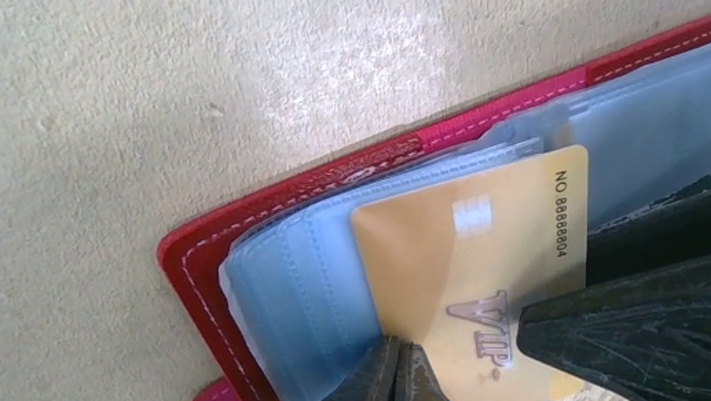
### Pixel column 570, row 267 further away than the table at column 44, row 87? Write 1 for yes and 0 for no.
1

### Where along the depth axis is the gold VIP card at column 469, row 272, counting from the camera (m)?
Close to 0.14 metres.

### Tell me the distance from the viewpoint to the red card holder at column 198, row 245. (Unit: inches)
Maybe 5 inches.

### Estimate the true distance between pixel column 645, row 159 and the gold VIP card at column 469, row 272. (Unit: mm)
Best guess: 56 millimetres.

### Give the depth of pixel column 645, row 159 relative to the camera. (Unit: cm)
Looks like 15 centimetres.

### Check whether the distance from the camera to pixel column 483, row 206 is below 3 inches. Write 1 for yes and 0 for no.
0

